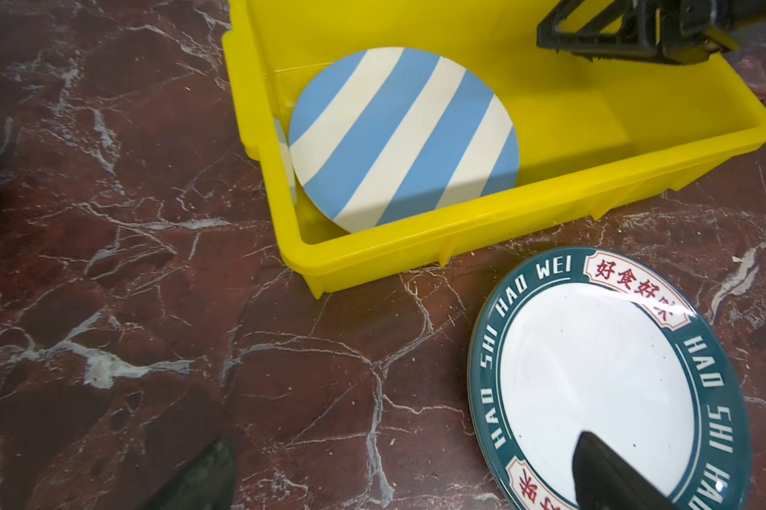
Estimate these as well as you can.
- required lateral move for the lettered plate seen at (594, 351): Right
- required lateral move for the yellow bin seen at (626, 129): Right
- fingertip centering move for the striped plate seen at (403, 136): Right by 3 millimetres; up by 31 millimetres
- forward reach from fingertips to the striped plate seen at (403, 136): 265 millimetres
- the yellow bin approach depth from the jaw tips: 316 millimetres
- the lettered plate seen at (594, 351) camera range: 275 millimetres
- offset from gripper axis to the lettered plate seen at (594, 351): Right by 152 millimetres; down by 103 millimetres
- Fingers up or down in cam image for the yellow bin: Up
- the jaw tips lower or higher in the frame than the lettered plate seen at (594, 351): Lower
